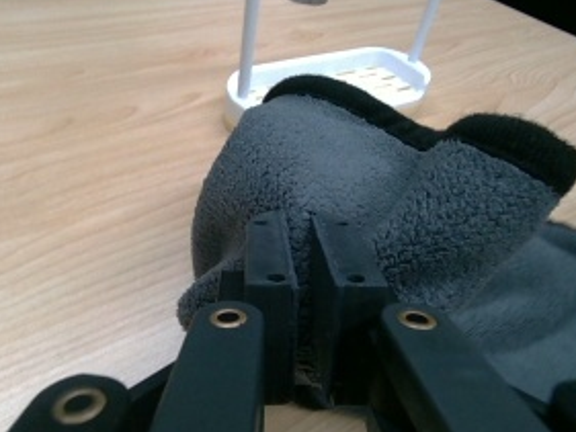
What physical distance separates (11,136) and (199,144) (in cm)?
11.6

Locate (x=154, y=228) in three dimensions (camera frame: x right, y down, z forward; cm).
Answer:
(-7.0, 0.6, 23.0)

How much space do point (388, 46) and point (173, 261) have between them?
0.333 metres

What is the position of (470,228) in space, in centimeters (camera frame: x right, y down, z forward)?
(3.9, 0.3, 9.8)

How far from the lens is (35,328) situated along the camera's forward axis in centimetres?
17.9

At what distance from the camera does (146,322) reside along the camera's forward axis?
19.0 centimetres

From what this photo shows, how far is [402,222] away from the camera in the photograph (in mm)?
104

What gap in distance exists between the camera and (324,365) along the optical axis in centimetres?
8.5

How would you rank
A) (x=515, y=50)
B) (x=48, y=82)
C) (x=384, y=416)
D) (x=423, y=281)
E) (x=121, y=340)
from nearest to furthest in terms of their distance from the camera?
1. (x=384, y=416)
2. (x=423, y=281)
3. (x=121, y=340)
4. (x=48, y=82)
5. (x=515, y=50)

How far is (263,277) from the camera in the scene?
7.8 centimetres

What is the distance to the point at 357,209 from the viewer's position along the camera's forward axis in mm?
114

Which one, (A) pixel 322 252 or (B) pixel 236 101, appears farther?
(B) pixel 236 101

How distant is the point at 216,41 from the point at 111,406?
391 millimetres

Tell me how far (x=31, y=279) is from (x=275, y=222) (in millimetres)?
149

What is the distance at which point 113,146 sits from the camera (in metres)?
0.271

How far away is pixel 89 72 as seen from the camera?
1.080ft

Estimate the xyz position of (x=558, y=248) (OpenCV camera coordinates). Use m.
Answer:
(0.140, 0.017, 0.242)

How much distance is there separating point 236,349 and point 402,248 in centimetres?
5.3

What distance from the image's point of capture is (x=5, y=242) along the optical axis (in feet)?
0.679

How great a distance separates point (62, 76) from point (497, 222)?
324 millimetres

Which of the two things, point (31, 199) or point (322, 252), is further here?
point (31, 199)

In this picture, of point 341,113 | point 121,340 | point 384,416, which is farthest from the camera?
point 121,340

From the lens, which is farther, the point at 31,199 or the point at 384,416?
the point at 31,199
